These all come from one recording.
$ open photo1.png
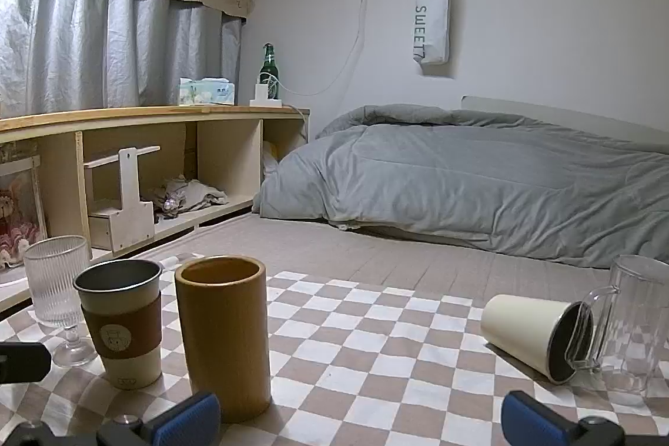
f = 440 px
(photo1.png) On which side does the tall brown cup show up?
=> left
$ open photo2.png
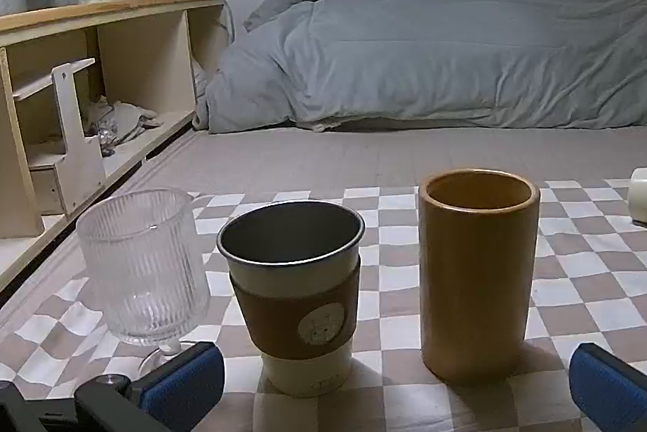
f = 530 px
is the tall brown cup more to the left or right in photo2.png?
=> right
